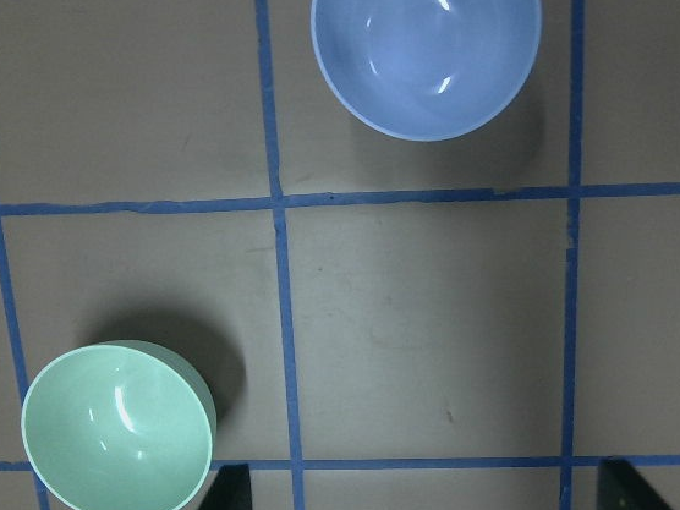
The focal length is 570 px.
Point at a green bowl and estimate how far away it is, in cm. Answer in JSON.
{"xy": [119, 415], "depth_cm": 50.0}
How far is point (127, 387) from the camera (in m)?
0.496
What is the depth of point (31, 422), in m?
0.439
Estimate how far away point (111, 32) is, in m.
0.445
